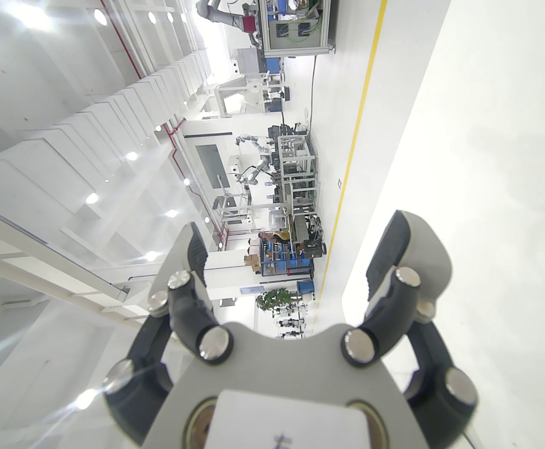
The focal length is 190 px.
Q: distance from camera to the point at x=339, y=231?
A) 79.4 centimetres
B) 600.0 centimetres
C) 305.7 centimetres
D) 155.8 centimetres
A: C
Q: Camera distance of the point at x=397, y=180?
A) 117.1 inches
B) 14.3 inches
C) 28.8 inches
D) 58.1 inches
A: B
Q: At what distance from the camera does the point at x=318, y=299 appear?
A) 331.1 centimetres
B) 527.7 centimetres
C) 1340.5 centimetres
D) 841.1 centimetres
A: B
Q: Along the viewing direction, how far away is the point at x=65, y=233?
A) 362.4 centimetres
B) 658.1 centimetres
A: A
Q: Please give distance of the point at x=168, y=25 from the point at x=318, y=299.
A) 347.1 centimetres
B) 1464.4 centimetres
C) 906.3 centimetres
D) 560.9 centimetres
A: C
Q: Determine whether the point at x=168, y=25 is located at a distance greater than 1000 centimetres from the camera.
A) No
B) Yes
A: A
